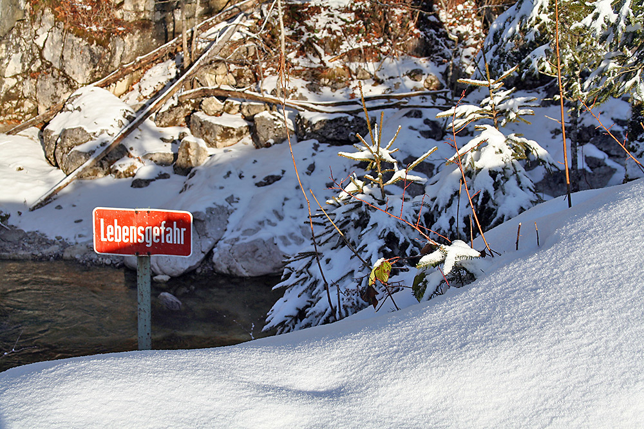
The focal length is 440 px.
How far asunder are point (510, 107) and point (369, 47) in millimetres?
10162

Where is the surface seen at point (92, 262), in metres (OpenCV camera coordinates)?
(-4.56, 0.96, 8.72)

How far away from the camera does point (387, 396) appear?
1294 millimetres

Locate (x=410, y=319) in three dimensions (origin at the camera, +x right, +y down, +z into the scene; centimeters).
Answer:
(34, 41, 170)

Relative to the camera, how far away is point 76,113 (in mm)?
11727

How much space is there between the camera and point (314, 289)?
3.94m

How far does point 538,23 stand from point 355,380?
627 centimetres

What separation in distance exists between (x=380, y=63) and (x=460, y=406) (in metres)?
13.0

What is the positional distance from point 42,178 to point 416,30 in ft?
37.3

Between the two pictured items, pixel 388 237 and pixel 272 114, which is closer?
pixel 388 237

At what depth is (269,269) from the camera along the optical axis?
8297 millimetres

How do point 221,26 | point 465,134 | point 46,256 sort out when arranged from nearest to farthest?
point 46,256 → point 465,134 → point 221,26

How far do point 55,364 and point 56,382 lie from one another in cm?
18

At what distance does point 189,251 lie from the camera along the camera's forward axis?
2928 millimetres

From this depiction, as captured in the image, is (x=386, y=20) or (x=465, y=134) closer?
(x=465, y=134)

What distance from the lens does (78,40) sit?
42.1 feet

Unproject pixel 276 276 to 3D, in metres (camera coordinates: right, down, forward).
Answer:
(-0.86, 1.19, 8.35)

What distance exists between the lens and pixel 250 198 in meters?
9.47

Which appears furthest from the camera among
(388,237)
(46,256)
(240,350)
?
(46,256)

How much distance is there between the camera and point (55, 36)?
503 inches

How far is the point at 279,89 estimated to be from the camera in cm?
1182

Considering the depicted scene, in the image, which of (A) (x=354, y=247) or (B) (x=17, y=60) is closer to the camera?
(A) (x=354, y=247)

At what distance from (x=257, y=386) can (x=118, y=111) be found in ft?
39.2
